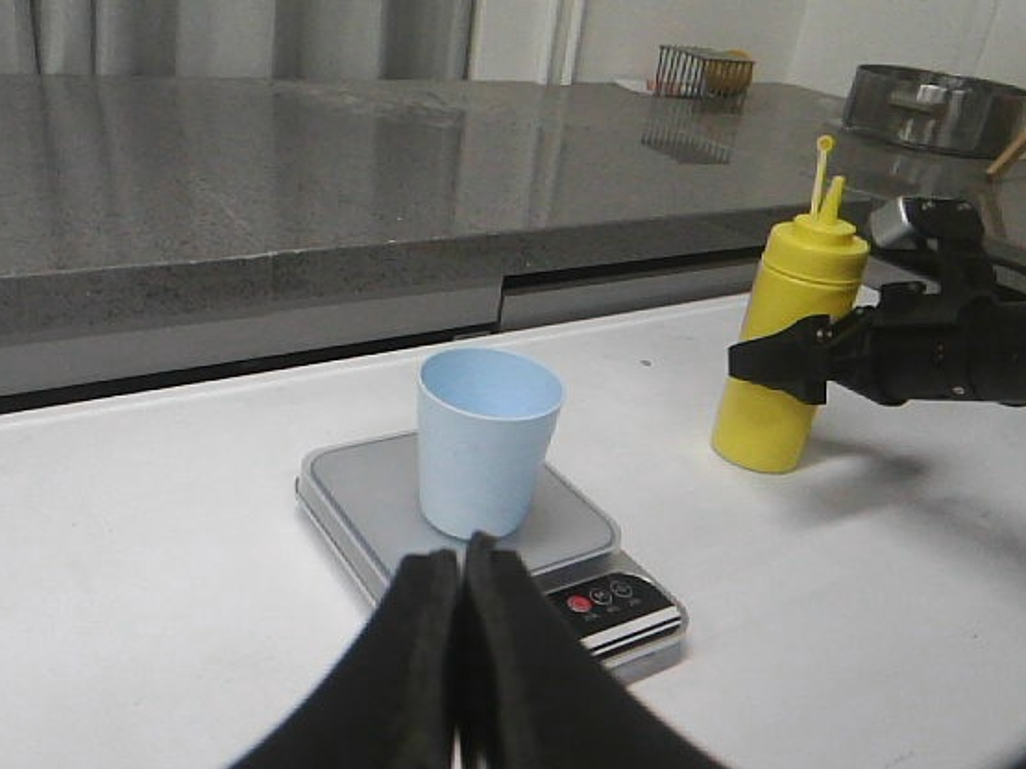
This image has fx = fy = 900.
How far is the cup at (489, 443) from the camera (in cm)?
45.0
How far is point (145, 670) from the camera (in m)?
0.419
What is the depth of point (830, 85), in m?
1.681
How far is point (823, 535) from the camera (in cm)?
57.8
